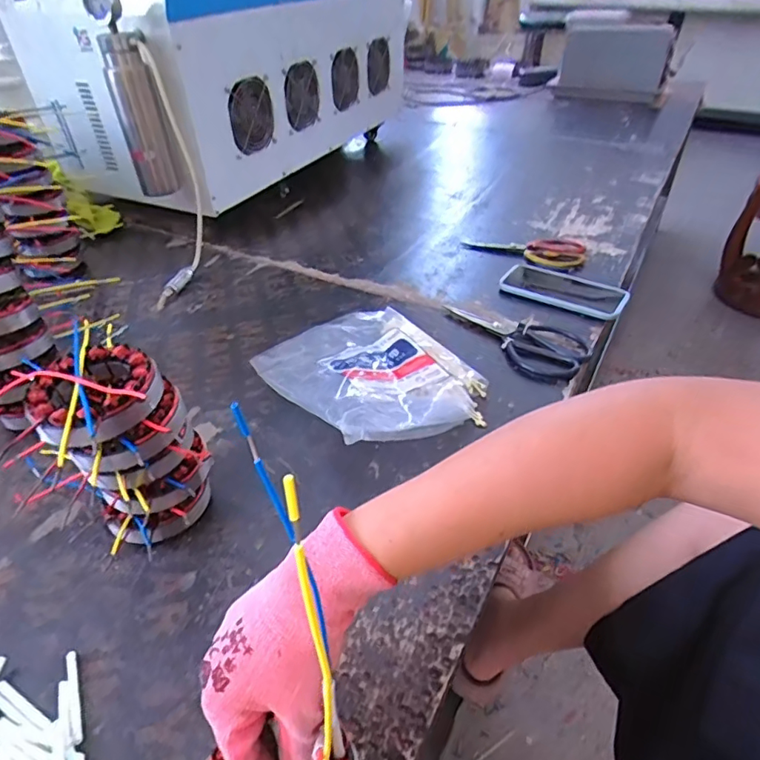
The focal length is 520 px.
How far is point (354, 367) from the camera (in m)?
0.563
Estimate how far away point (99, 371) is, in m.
0.356
